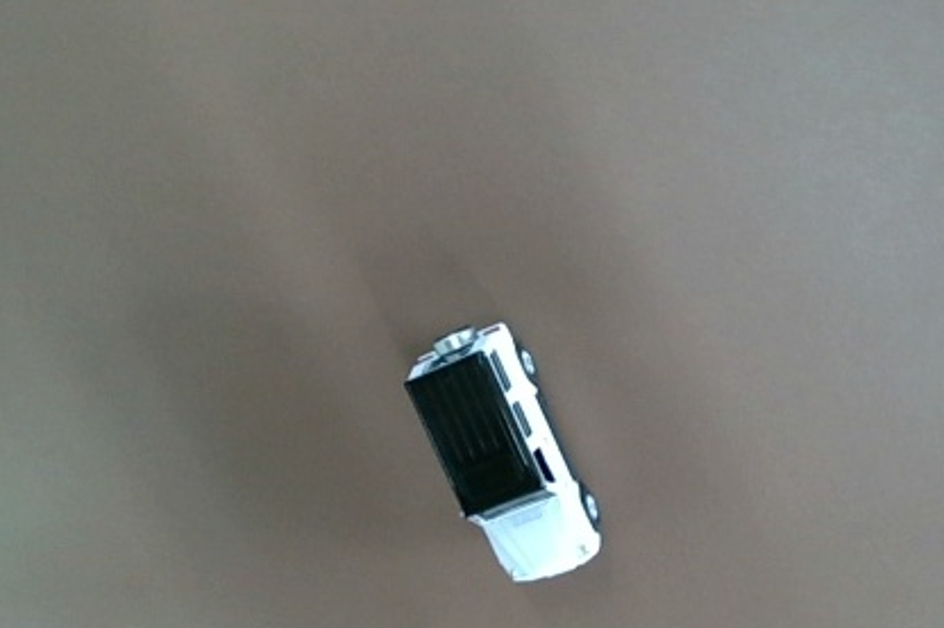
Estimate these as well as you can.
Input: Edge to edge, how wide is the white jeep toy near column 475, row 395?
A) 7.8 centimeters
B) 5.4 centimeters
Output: B
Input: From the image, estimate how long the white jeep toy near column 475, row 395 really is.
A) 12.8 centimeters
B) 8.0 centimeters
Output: A
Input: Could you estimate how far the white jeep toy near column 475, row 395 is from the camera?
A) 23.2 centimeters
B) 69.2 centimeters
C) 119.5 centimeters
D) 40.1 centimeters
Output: D
